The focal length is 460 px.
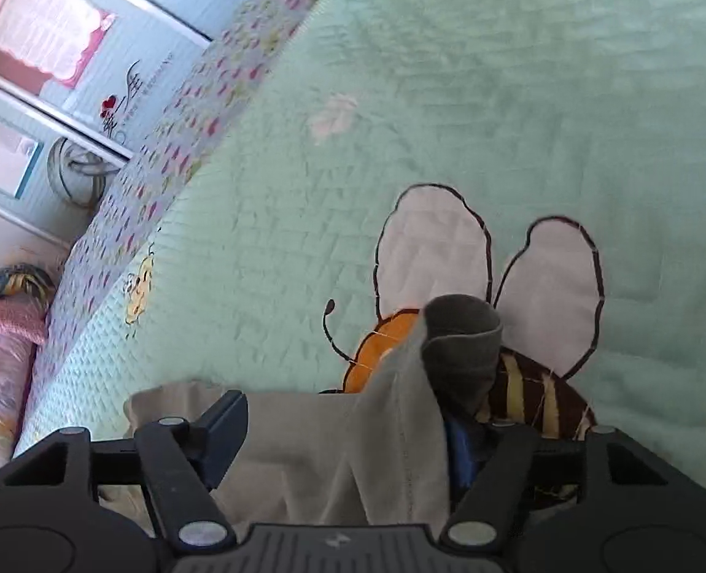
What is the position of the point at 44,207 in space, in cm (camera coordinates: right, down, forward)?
(-168.7, -44.3, 208.7)

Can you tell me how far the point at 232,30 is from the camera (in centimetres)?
88.6

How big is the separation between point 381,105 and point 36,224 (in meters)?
2.608

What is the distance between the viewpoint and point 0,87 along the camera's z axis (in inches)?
61.25

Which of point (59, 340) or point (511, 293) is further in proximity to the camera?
point (59, 340)

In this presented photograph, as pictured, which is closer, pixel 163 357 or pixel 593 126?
pixel 593 126

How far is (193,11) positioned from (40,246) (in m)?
1.541

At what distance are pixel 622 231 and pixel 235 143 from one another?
1.382 ft

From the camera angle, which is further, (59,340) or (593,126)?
(59,340)

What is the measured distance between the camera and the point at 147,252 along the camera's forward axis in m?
0.580

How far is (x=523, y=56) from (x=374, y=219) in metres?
0.123

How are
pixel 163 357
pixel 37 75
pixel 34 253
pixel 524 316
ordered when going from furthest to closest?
pixel 34 253 → pixel 37 75 → pixel 163 357 → pixel 524 316

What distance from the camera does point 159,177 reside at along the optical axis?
73.1 centimetres

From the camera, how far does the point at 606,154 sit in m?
0.156

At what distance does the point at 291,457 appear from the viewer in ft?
0.560

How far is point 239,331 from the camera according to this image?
1.016 feet

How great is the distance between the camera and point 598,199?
0.503ft

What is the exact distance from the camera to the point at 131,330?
506mm

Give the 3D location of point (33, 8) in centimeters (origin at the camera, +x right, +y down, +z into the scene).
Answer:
(-138.8, -123.2, 136.6)

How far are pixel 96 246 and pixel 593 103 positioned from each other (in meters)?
1.105

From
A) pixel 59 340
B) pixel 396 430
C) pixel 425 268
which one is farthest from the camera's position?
pixel 59 340

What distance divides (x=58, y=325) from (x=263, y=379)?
3.541 feet

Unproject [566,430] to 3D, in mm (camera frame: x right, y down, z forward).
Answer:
(67, 45, 129)
